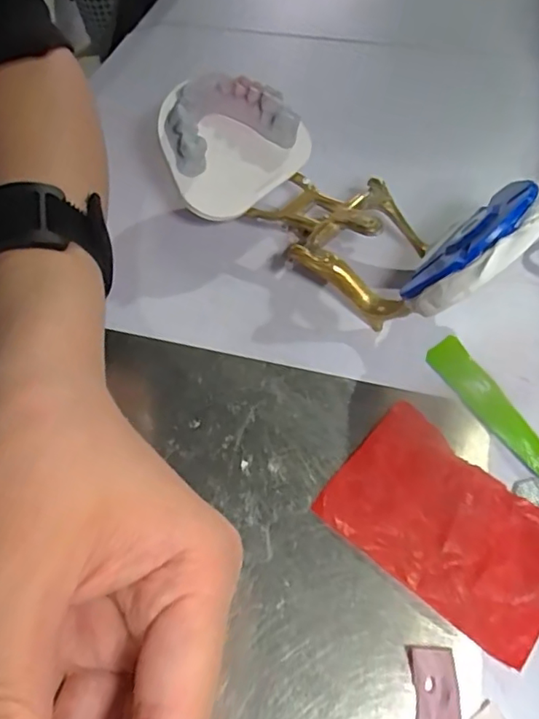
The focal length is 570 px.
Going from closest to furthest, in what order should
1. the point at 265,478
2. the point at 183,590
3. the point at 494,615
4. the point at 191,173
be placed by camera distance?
the point at 183,590 → the point at 494,615 → the point at 265,478 → the point at 191,173

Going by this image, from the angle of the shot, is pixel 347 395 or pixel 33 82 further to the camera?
pixel 33 82

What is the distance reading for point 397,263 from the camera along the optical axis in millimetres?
283

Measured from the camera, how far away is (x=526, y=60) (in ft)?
1.312

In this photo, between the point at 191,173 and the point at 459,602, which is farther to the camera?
the point at 191,173

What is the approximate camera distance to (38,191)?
226mm

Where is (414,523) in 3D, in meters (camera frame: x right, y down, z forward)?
(0.053, 0.060, 0.213)

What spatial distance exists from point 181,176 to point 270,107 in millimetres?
57

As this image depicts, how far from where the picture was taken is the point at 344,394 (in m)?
0.245

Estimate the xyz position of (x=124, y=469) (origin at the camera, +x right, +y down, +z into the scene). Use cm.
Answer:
(-4.1, 3.1, 16.4)

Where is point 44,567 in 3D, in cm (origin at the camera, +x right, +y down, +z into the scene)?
(-5.5, 5.1, 14.4)

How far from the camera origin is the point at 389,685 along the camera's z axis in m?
0.187

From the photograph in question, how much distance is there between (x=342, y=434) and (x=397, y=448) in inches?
0.88

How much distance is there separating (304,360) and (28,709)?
161 mm

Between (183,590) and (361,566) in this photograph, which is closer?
(183,590)

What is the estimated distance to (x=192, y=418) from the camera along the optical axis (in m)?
0.240

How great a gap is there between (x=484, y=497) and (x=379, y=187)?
0.491ft

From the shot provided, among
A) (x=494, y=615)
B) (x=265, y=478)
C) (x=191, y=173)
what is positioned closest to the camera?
(x=494, y=615)

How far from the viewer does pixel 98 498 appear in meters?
0.156

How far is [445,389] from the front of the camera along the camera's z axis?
0.801 feet

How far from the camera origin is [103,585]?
6.20 inches

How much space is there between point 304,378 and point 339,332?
0.031m
